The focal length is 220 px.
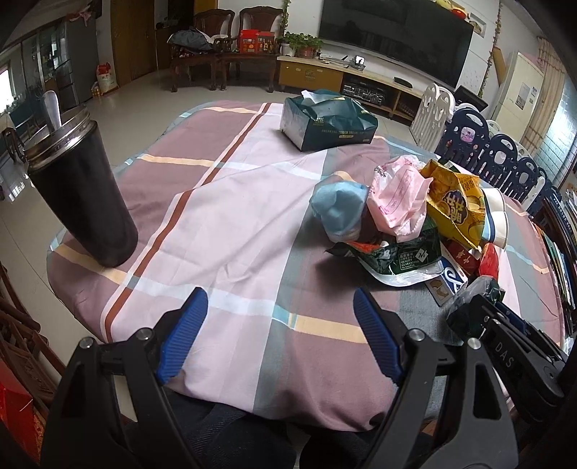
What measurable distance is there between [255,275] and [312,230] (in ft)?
0.268

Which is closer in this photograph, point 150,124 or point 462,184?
point 462,184

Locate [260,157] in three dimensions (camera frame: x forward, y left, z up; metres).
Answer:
(0.319, 0.029, 0.112)

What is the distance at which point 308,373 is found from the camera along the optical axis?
147mm

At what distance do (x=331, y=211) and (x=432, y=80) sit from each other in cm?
278.7

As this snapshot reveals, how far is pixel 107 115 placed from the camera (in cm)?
174.1

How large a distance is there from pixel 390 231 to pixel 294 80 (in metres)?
2.214

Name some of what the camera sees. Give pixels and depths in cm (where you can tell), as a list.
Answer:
- dark green tissue pack (328, 126): 31.1 cm
- black tumbler (79, 194)

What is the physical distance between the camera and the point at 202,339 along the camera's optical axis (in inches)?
5.90

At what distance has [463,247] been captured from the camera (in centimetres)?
20.8

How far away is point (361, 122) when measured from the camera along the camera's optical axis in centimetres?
33.4

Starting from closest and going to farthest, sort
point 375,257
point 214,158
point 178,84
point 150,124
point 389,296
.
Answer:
point 375,257 < point 389,296 < point 214,158 < point 150,124 < point 178,84

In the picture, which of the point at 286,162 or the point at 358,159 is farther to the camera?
the point at 358,159

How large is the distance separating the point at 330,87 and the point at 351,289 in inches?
86.30

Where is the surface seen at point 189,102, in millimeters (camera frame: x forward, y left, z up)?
(1754, 869, 1250)

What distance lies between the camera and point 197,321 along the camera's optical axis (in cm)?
9.5

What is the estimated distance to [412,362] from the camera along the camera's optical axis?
0.055m

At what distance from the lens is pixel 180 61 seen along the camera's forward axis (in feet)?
5.663
